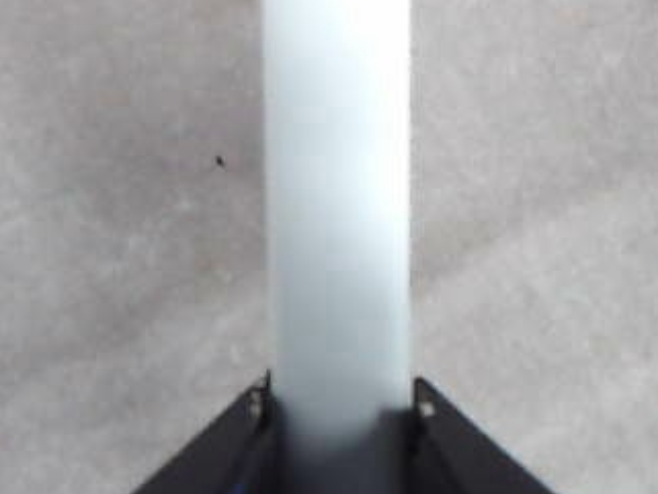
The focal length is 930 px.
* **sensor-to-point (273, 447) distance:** 4.7 inches
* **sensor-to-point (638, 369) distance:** 12.6 inches
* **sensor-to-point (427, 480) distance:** 4.4 inches
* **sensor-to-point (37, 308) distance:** 12.4 inches
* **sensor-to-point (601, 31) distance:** 14.2 inches
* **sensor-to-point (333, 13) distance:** 4.2 inches
